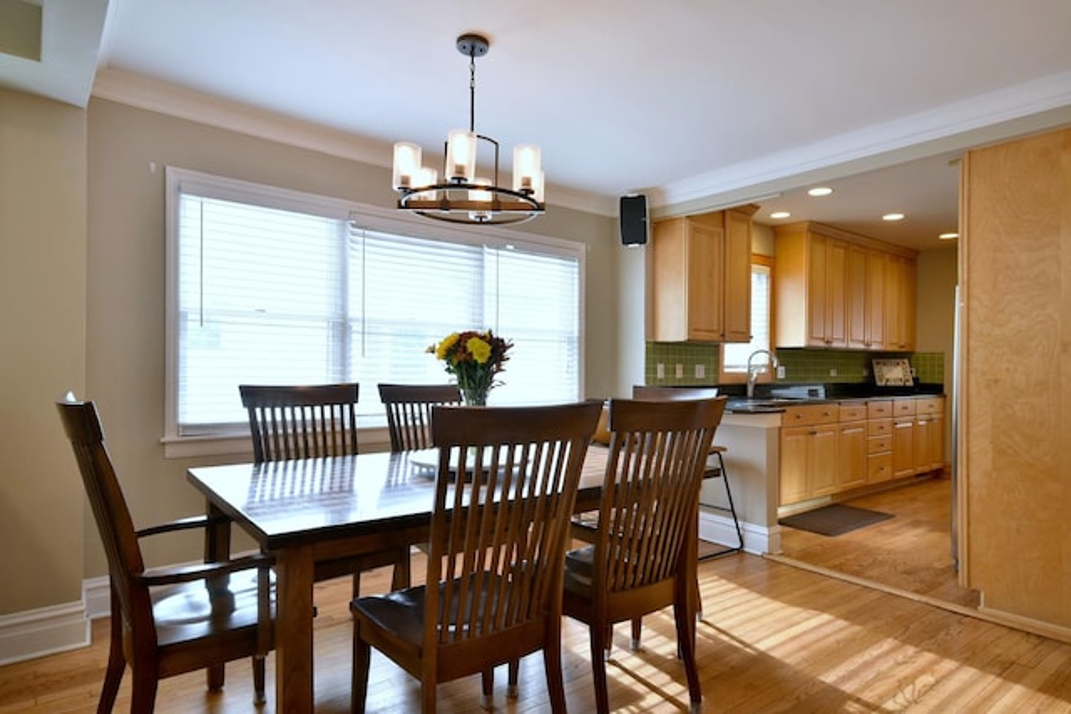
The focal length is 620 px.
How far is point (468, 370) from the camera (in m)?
2.178
